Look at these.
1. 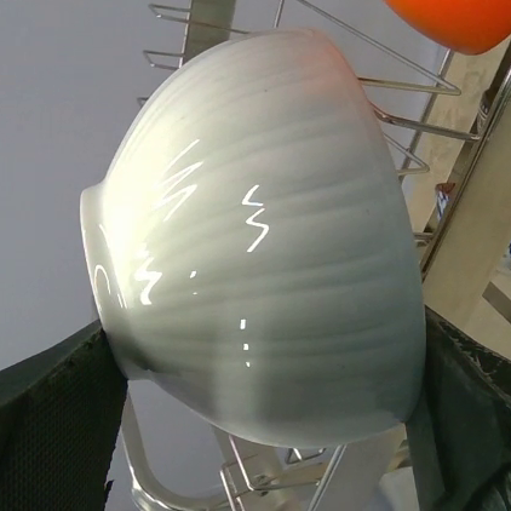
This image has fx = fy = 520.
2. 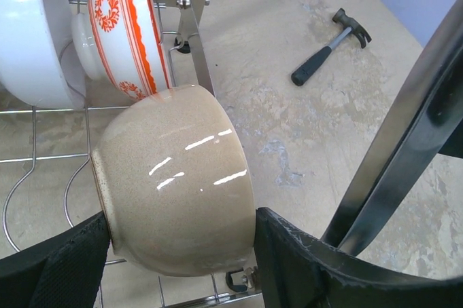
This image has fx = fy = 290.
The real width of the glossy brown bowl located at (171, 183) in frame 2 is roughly 67 mm.
